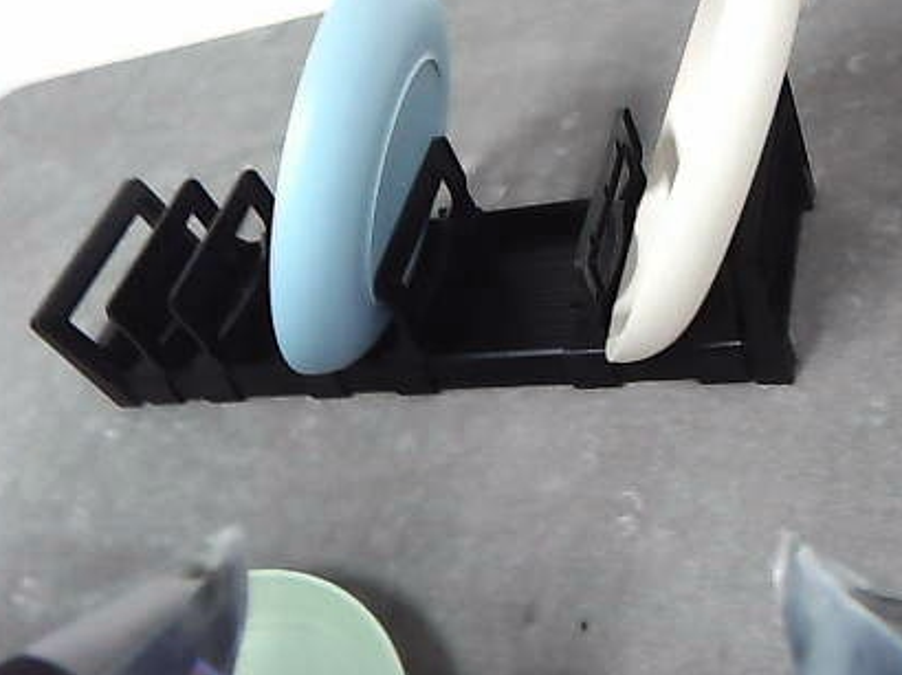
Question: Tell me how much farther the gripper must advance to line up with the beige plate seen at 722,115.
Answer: Around 0.203m to go.

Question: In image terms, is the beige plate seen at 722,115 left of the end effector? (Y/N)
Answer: N.

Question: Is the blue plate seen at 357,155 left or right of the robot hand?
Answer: Left, no doubt.

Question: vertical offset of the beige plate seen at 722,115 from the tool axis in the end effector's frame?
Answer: Offset is 0.035m up.

